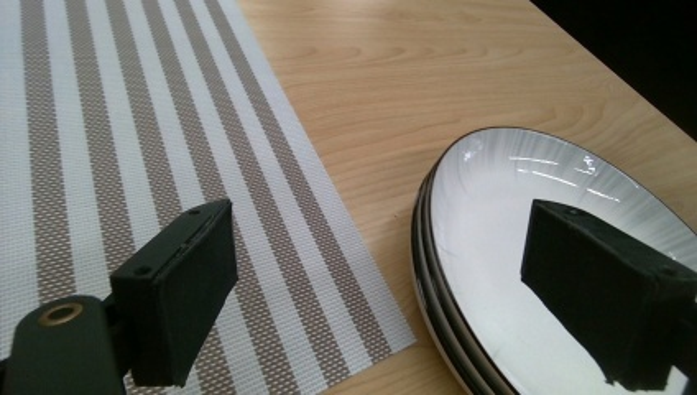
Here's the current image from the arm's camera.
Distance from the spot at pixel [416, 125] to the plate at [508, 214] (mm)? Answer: 96
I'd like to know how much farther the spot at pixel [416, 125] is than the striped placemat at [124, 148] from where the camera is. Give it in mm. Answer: 88
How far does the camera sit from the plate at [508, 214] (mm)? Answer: 217
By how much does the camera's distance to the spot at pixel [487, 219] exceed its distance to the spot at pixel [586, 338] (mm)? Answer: 133
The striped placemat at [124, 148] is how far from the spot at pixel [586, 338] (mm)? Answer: 206
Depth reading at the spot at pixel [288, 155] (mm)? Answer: 214
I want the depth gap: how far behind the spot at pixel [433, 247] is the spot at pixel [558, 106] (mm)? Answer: 215
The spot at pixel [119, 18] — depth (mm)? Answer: 240
